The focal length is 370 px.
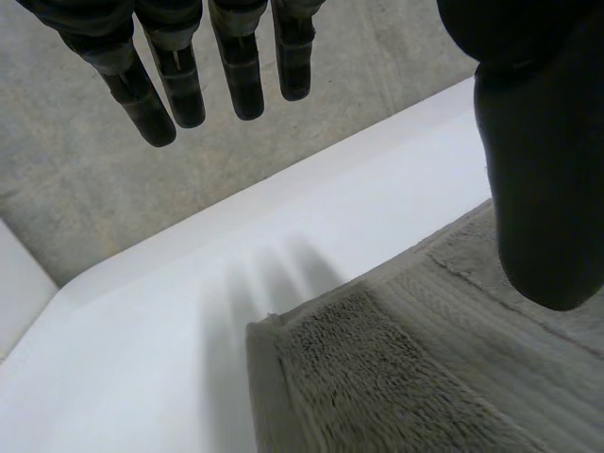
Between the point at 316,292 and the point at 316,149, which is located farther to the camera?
the point at 316,149

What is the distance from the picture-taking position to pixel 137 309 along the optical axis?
1.074 feet

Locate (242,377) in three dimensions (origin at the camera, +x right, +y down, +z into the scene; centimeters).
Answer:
(-3.2, 7.7, 19.2)

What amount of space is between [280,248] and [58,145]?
0.372 metres

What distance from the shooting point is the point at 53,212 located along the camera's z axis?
0.506 metres

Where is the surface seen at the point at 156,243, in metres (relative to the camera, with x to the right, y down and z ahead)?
(-0.199, 0.018, 0.501)

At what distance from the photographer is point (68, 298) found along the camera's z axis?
0.452 m

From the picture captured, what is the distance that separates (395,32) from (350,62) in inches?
3.29

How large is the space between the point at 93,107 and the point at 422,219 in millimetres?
449

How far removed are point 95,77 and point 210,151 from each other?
0.553 ft

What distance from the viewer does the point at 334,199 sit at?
0.358 metres

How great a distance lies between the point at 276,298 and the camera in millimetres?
243

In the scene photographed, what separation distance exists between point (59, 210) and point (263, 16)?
0.386 metres

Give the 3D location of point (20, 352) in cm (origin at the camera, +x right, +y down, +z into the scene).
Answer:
(-28.0, 12.2, 36.4)

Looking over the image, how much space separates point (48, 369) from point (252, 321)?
197mm

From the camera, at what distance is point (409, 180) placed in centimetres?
32.0

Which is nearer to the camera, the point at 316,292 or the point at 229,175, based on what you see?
the point at 316,292

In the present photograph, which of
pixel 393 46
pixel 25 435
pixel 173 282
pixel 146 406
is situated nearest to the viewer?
pixel 146 406

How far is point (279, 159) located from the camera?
1.847 ft

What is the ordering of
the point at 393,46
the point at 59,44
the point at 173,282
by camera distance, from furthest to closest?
the point at 393,46, the point at 59,44, the point at 173,282

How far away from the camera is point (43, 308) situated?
465 mm

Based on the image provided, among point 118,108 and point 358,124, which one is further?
point 358,124

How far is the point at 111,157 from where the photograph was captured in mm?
504
